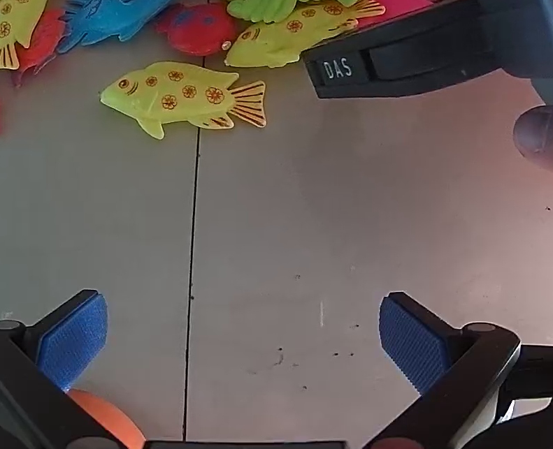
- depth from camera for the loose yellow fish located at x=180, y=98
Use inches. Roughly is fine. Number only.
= 9
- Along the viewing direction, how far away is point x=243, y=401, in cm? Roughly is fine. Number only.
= 22
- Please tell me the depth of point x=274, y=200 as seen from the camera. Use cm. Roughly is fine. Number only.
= 24
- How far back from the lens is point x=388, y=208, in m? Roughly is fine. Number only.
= 0.24
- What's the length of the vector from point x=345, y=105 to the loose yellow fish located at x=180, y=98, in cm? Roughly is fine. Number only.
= 8
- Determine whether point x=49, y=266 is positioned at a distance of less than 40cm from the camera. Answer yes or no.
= yes
